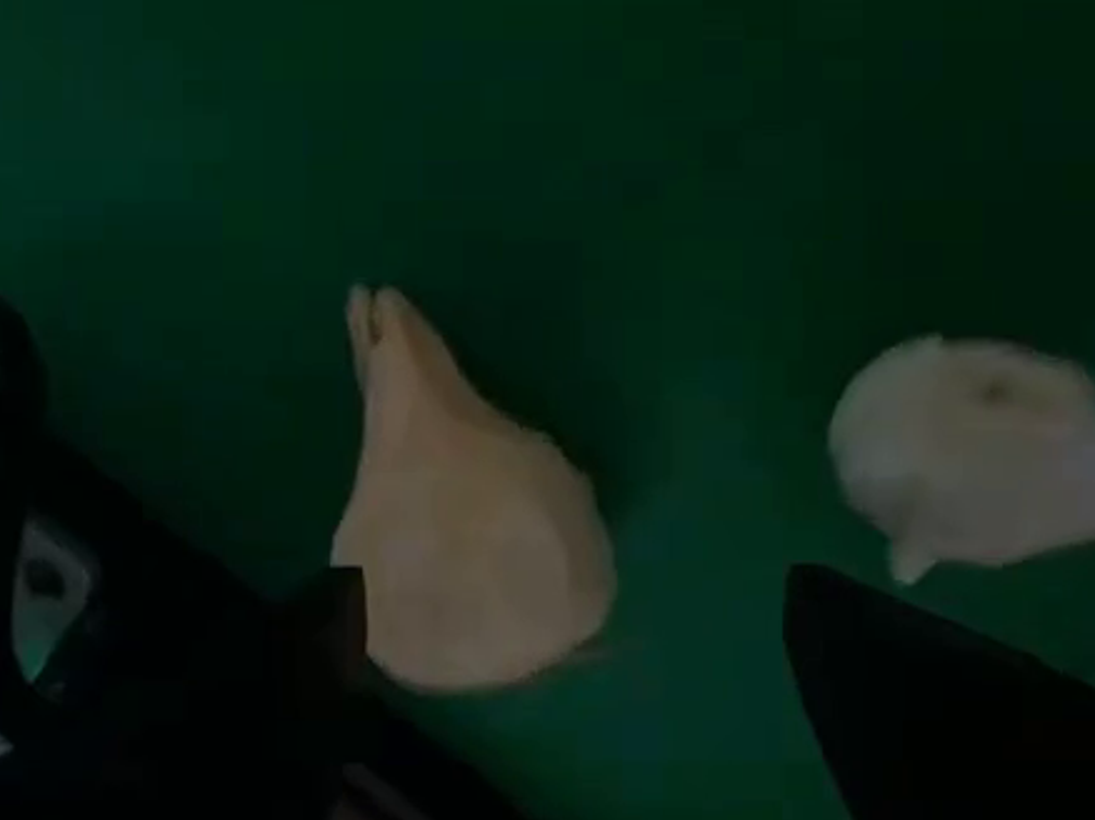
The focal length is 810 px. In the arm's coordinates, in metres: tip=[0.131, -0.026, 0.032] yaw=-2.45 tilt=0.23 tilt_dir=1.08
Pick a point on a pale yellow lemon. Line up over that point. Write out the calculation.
Pale yellow lemon: at (983, 451)
Spot straight below the gripper: (619, 441)
Gap right in the picture ≈ 0.052 m
Gap up in the picture ≈ 0.016 m
Picture right, in the arm's axes = (cos(yaw), sin(yaw)) = (cos(-2.45), sin(-2.45)) = (-0.770, -0.638)
Picture up, in the arm's axes = (-sin(yaw), cos(yaw)) = (0.638, -0.770)
Move = gap right × picture right + gap up × picture up = 0.052 × (-0.770, -0.638) + 0.016 × (0.638, -0.770) = (-0.030, -0.045) m
Target = tip + move = (0.131, -0.026) + (-0.030, -0.045) = (0.101, -0.071) m
Length of the move = √((-0.030)² + (-0.045)²) = 0.054 m
Lined up to begin with (within 0.02 m)? 0.054 ≥ 0.02, so no
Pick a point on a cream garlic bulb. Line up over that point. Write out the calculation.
Cream garlic bulb: at (463, 523)
Spot straight below the gripper: (619, 441)
Gap right in the picture ≈ -0.024 m
Gap up in the picture ≈ -0.005 m
Picture right, in the arm's axes = (cos(yaw), sin(yaw)) = (cos(-2.45), sin(-2.45)) = (-0.770, -0.638)
Picture up, in the arm's axes = (-sin(yaw), cos(yaw)) = (0.638, -0.770)
Move = gap right × picture right + gap up × picture up = -0.024 × (-0.770, -0.638) + (-0.005) × (0.638, -0.770) = (0.015, 0.019) m
Target = tip + move = (0.131, -0.026) + (0.015, 0.019) = (0.146, -0.007) m
Length of the move = √(0.015² + 0.019²) = 0.024 m
Lined up to begin with (within 0.02 m)? 0.024 ≥ 0.02, so no
